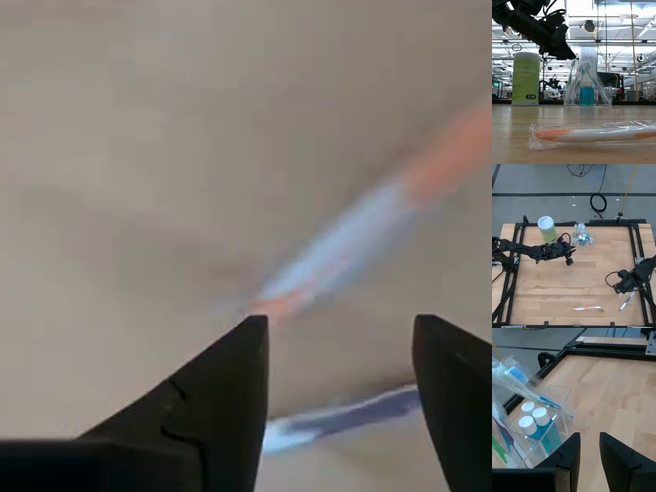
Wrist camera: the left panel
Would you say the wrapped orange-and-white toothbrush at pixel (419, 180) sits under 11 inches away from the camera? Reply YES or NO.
YES.

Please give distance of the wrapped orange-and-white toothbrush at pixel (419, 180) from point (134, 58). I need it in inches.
Approximately 3.6 inches.

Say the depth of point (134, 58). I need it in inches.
Approximately 6.1 inches.

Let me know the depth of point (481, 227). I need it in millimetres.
Approximately 156 millimetres.

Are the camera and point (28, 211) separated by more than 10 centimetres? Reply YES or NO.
YES.

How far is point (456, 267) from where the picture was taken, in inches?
Approximately 6.5 inches.

